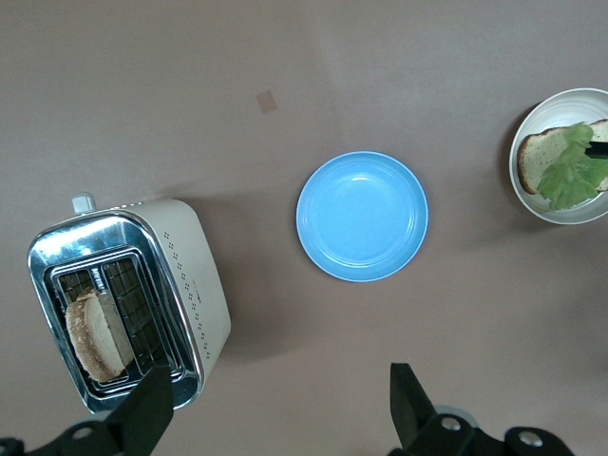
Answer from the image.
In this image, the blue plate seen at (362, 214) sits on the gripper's right.
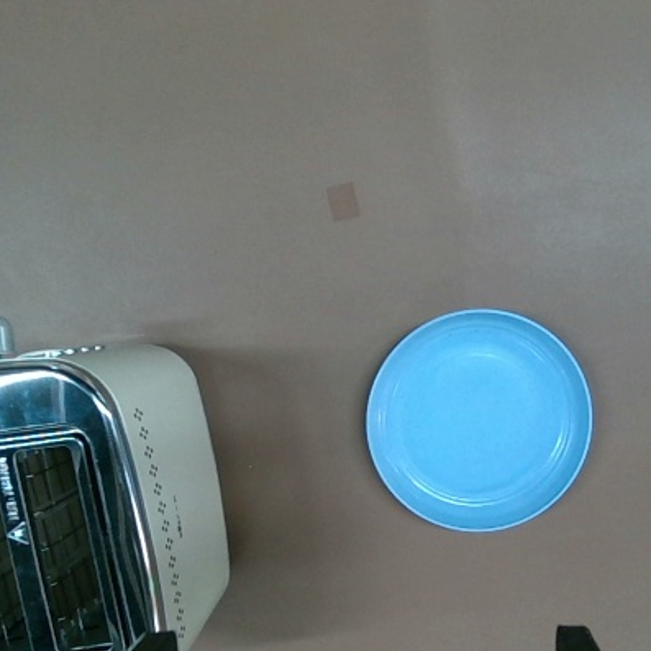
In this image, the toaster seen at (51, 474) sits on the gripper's left.
